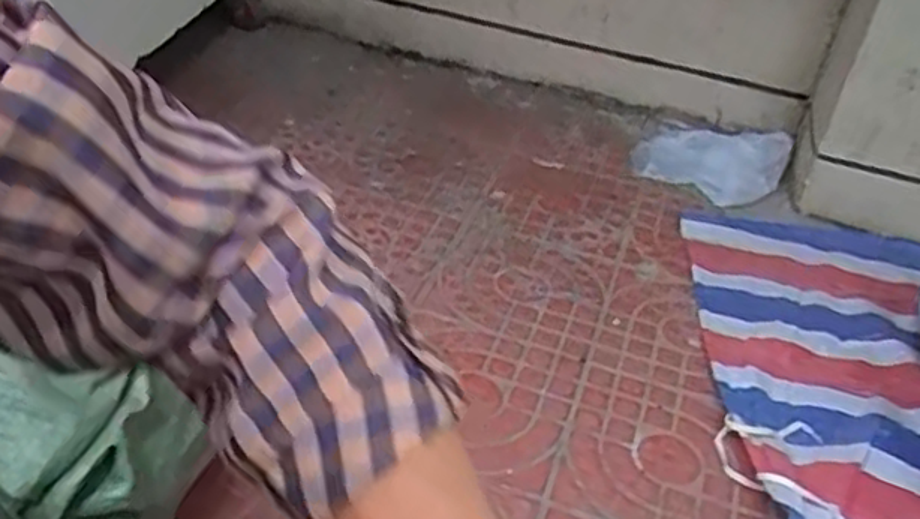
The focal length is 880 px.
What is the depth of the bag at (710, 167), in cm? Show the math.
Edges: (630, 159), (787, 164)
Real size: about 28.9 cm
Size in the image = sqrt((787 - 630)^2 + (164 - 159)^2) = 157 px
Distance from the camera = focal length * real size / size in the image = 880 * 28.9 / 157 = 162.0 cm
